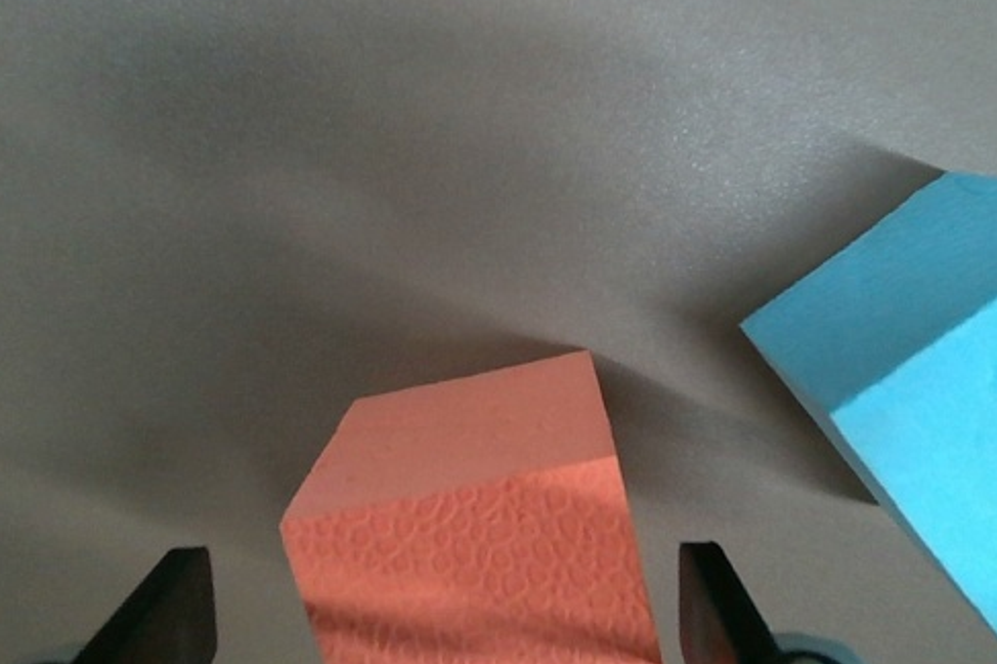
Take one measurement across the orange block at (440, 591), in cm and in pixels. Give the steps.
True size ~ 5.8 cm
Opposite edges: (311, 621), (636, 547)
Apparent size = sqrt((636 - 311)**2 + (621 - 547)**2) = 333 px
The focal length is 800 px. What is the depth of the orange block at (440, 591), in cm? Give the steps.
Depth = focal length * true size / apparent size = 800 * 5.8 / 333 = 13.9 cm
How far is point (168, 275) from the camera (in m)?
0.19
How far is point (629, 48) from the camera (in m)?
0.18
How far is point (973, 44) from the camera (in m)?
0.17
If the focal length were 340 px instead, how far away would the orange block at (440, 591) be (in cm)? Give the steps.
Depth = focal length * true size / apparent size = 340 * 5.8 / 333 = 5.9 cm
